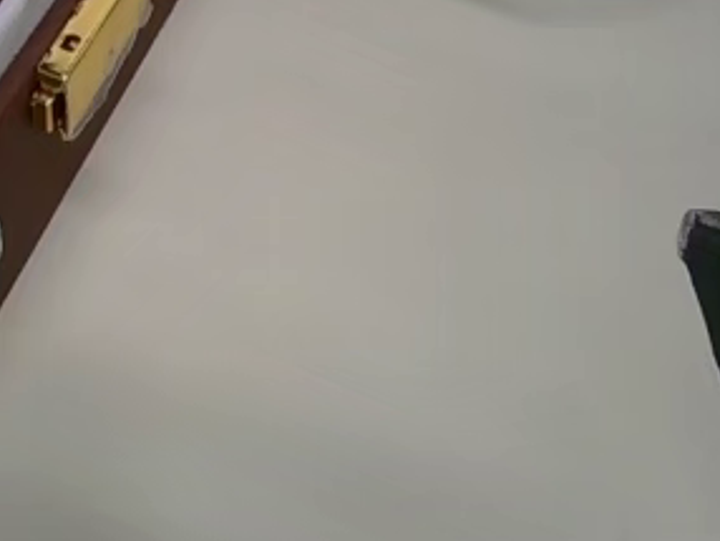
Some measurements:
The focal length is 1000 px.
the gold clasp at [91, 44] distance from viewpoint: 0.159 metres.
the point at [691, 255] vs the point at [295, 127] closest: The point at [691, 255].
the point at [444, 44] z-depth: 0.250 metres.
the point at [129, 220] distance from viewpoint: 0.203 metres.
distance from camera to the point at [504, 220]: 0.225 metres.
